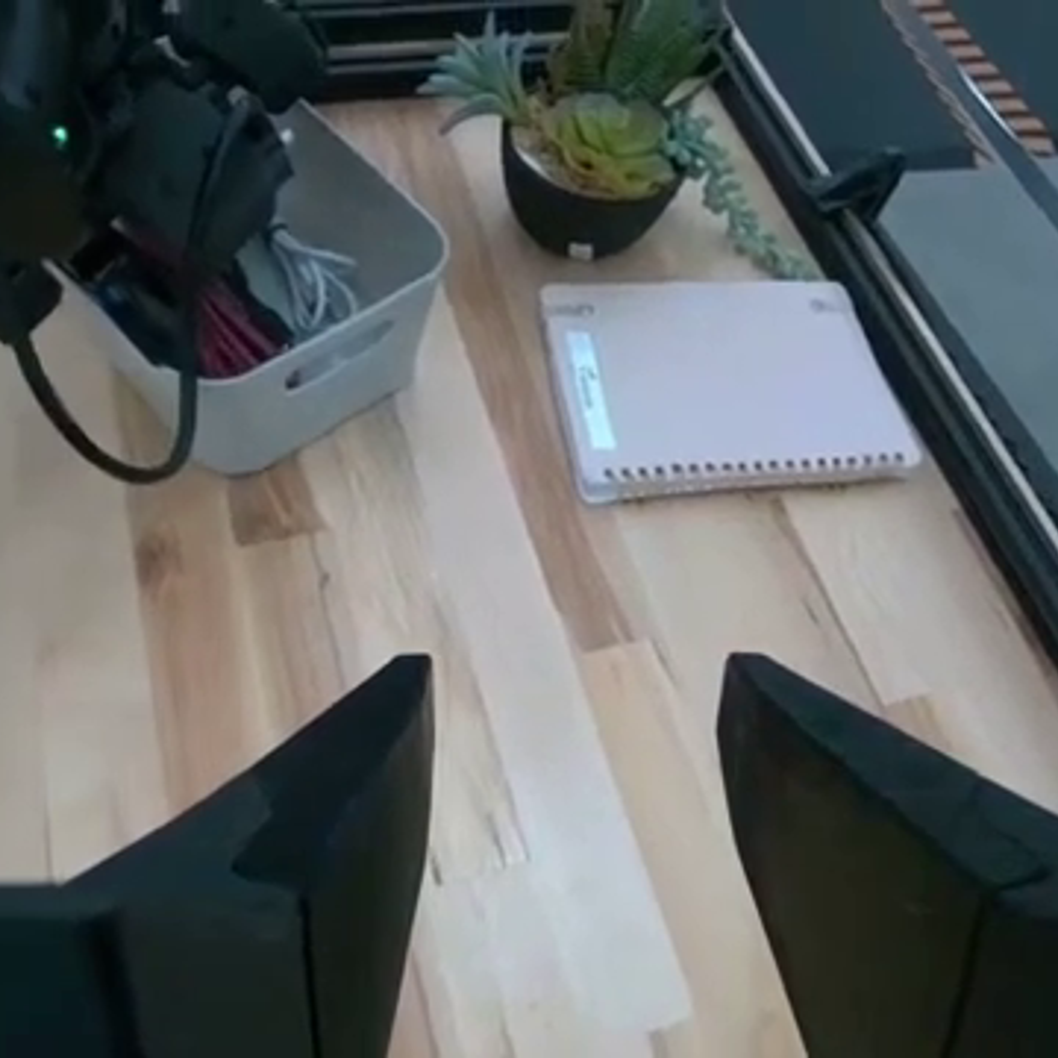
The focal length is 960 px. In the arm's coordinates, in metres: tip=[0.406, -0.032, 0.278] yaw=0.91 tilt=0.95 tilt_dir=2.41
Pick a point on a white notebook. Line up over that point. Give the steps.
White notebook: at (721, 386)
Spot straight below the gripper: (436, 1015)
Gap right in the picture ≈ 0.142 m
Gap up in the picture ≈ 0.300 m
Picture right, in the arm's axes = (cos(yaw), sin(yaw)) = (cos(0.91), sin(0.91)) = (0.614, 0.790)
Picture up, in the arm's axes = (-sin(yaw), cos(yaw)) = (-0.790, 0.614)
Move = gap right · picture right + gap up · picture up = 0.142 · (0.614, 0.790) + 0.300 · (-0.790, 0.614) = (-0.150, 0.296) m
Target = tip + move = (0.406, -0.032) + (-0.150, 0.296) = (0.256, 0.264) m
Distance to move = √((-0.150)² + 0.296²) = 0.332 m
Lined up before moving (within 0.02 m)? 0.332 ≥ 0.02, so no
